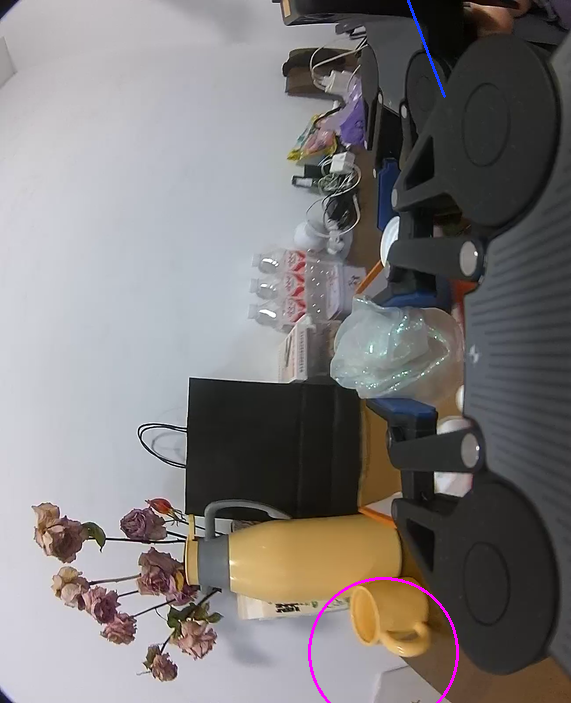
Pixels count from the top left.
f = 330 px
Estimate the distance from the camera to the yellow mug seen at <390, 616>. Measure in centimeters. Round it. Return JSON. {"estimate_cm": 30}
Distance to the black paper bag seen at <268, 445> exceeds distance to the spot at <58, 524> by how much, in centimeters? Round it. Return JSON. {"estimate_cm": 26}
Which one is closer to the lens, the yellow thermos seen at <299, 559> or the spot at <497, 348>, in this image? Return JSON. {"estimate": "spot at <497, 348>"}
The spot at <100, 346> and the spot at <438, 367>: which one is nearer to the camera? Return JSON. {"estimate": "spot at <438, 367>"}
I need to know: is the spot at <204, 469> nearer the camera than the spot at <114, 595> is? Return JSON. {"estimate": false}
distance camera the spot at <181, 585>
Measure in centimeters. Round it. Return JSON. {"estimate_cm": 38}
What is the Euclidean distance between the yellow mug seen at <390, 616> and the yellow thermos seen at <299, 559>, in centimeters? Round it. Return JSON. {"estimate_cm": 15}
